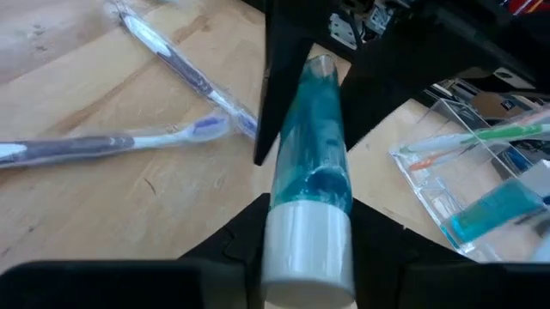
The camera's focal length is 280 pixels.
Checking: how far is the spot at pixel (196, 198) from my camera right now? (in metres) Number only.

0.168

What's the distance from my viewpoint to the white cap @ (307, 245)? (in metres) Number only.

0.067

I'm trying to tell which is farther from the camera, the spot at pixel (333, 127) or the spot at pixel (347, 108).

spot at pixel (347, 108)

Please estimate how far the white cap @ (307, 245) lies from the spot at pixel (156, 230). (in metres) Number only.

0.106

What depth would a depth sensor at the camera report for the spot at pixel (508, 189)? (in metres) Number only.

0.225

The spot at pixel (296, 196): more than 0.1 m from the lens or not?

No.

